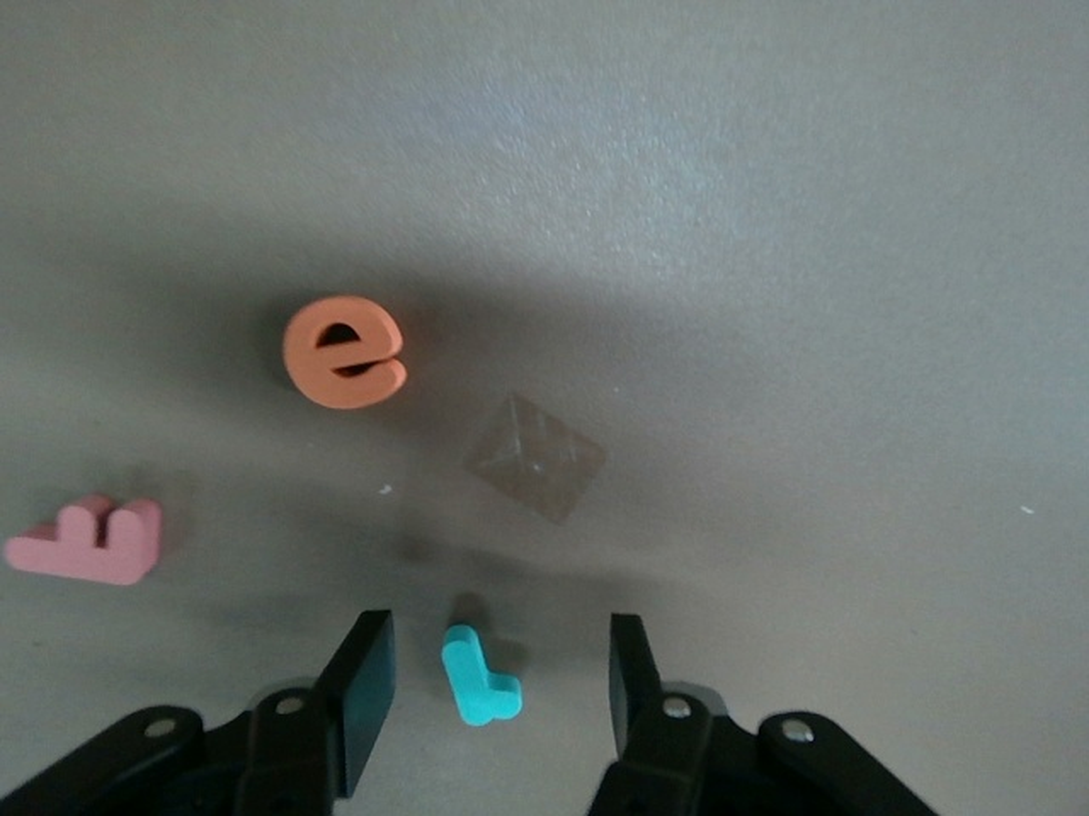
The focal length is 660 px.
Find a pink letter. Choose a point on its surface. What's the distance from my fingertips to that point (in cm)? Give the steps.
Where the fingertips would meet: at (505, 650), depth ≈ 16.4 cm
Pink letter: at (91, 538), depth ≈ 15.5 cm
Forward = object depth - fingertip depth = 15.5 - 16.4 = -0.9 cm
Right of the fingertips ≈ -9.8 cm
Down from the fingertips ≈ -3.0 cm
Distance = sqrt(forward^2 + right^2 + down^2) = sqrt((-0.9)^2 + (-9.8)^2 + (-3.0)^2) = 10.3 cm
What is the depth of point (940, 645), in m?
0.180
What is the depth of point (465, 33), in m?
0.141
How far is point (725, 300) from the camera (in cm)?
15.6
